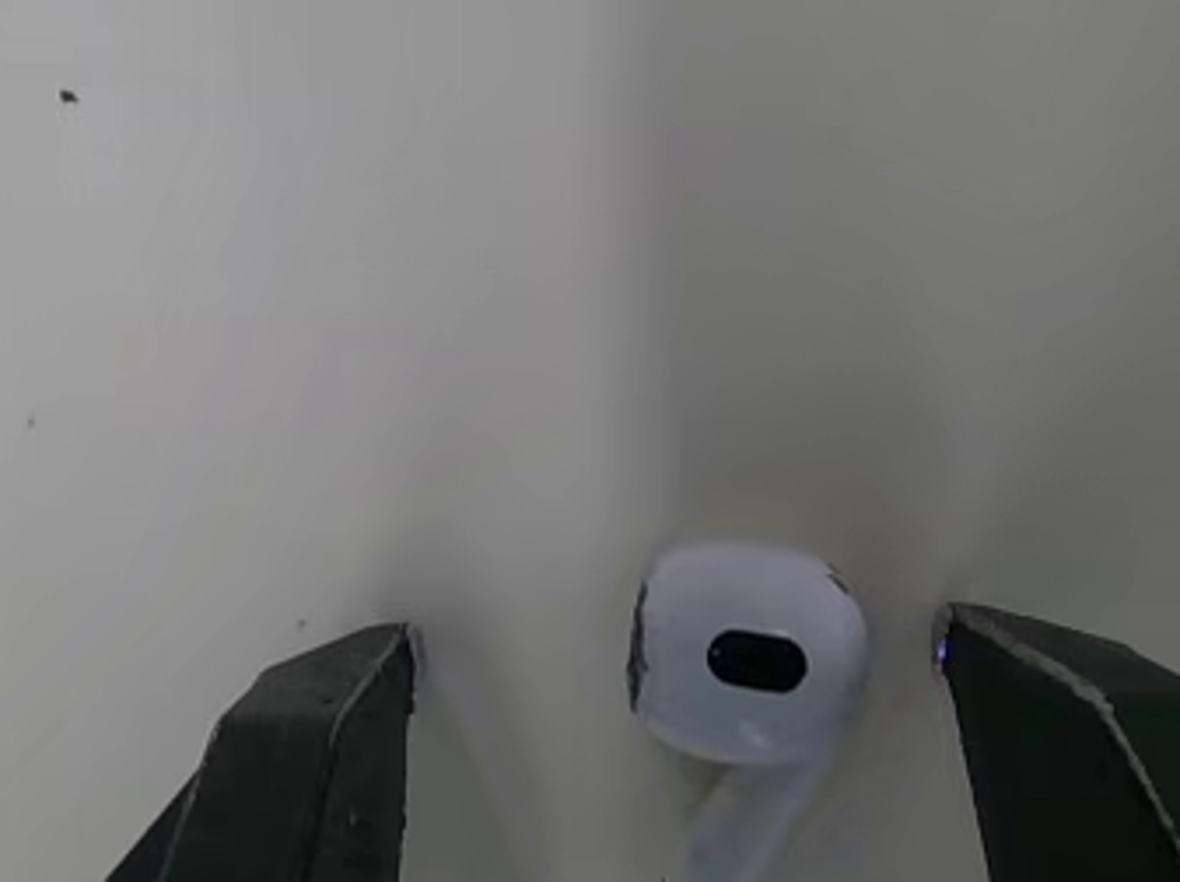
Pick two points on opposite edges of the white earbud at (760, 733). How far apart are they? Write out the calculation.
True span ≈ 1.4 cm
Edge pixels: (653, 733), (842, 733)
Span in the image = 842 - 653 = 189 px
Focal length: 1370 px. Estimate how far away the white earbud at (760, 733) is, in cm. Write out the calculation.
Distance = focal length · true span / span in the image = 1370 · 1.4 / 189 = 10.1 cm
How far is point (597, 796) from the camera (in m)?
0.105
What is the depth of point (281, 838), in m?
0.070
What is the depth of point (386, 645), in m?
0.096
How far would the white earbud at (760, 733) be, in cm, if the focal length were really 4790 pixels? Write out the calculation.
Distance = focal length · true span / span in the image = 4790 · 1.4 / 189 = 35.5 cm
